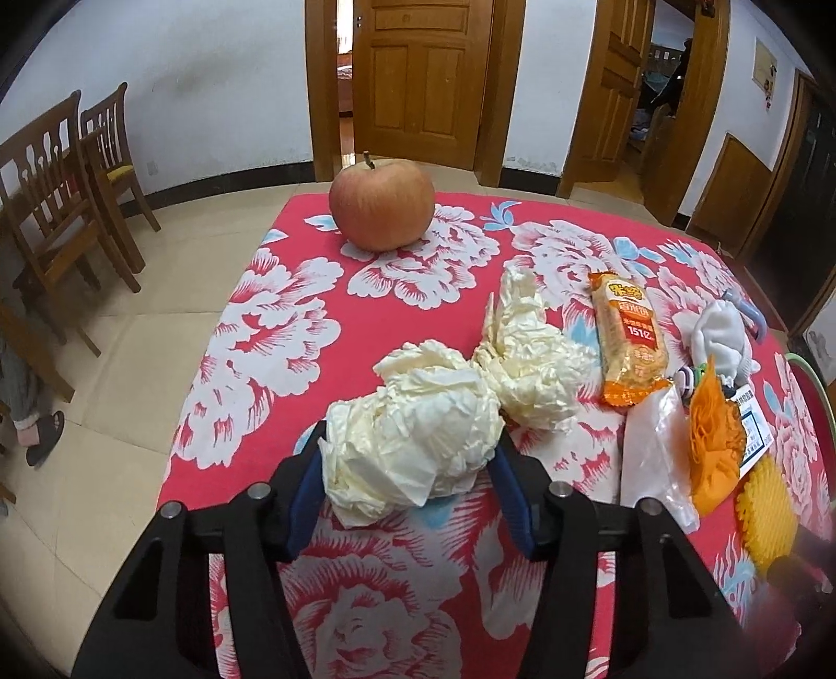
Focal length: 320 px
### Of the right or left border of the picture, which does the snack packet @ (627,340) sit nearer to?
(a) right (b) left
(a) right

### Cropping away the upper part of the picture bit by bit, which of the snack packet @ (627,340) or the apple is the last to remain?
(a) the apple (b) the snack packet
(b) the snack packet

### To drag a cursor across this photo from the snack packet @ (627,340) to the apple, which way would you move the mouse, left or right?
(a) left (b) right
(a) left

### If an editor dragged the two together until they overlapped, respecting occlusion by depth, which of the crumpled cream paper wad or the apple would get covered?
(a) the crumpled cream paper wad (b) the apple
(b) the apple

